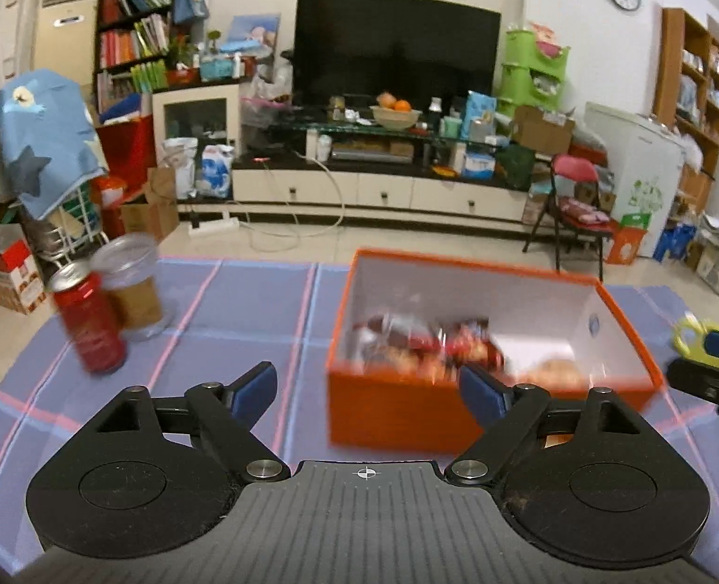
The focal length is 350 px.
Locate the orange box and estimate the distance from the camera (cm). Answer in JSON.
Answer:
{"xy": [392, 414], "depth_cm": 23.3}

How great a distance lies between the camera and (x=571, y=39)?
142.2 cm

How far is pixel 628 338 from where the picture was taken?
0.267 metres

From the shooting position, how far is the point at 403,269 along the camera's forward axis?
1.164 feet

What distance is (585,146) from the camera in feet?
4.629

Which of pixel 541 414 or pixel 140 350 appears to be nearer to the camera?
pixel 541 414

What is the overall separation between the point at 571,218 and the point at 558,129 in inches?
21.49

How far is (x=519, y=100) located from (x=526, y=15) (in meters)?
0.642

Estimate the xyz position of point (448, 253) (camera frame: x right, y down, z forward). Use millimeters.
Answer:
(376, -163, 1438)

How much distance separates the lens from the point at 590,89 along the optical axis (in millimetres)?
1576

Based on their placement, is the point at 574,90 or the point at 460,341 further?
the point at 574,90

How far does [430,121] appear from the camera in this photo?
1456mm

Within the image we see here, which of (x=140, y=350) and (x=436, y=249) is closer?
(x=140, y=350)

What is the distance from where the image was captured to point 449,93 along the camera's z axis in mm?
1470

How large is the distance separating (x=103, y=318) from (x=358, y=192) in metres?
1.298

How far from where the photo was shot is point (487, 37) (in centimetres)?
128.0

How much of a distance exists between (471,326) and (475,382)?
264 millimetres

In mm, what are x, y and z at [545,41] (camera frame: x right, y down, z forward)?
(981, -1340, 1301)
